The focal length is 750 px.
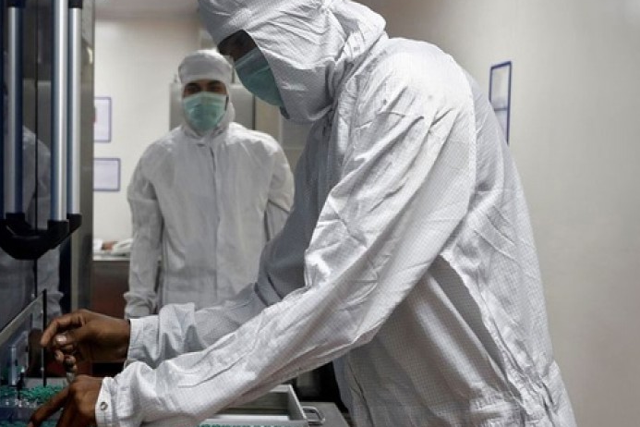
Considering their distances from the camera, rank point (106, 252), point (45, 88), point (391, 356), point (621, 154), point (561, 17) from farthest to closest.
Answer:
point (106, 252), point (561, 17), point (621, 154), point (45, 88), point (391, 356)

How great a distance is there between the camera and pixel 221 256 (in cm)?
272

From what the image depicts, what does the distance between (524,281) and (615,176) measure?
1.19 metres

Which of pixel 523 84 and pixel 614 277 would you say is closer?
pixel 614 277

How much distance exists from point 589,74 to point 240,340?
1741 millimetres

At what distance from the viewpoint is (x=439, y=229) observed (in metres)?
0.90

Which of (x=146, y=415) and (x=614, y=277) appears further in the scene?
(x=614, y=277)

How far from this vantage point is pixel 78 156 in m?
1.08

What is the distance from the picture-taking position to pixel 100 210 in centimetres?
521

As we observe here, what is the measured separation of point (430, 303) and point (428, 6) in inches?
109

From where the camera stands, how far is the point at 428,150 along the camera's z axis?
0.88 meters

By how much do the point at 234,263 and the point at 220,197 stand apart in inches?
10.0

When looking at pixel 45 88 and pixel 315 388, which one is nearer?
pixel 45 88

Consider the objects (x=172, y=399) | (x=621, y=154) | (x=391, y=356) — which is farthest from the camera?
(x=621, y=154)

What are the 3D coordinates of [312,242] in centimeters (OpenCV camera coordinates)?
(-1, 3, 87)

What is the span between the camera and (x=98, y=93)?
5.05 metres

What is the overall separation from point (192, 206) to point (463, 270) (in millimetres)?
1924

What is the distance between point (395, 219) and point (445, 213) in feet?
0.25

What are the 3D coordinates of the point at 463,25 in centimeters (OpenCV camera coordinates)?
(62, -81, 324)

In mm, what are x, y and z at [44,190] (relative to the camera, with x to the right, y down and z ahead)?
(-507, -42, 1359)

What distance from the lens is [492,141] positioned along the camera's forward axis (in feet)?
3.34

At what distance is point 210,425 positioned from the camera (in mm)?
1152

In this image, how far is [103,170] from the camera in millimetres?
5175
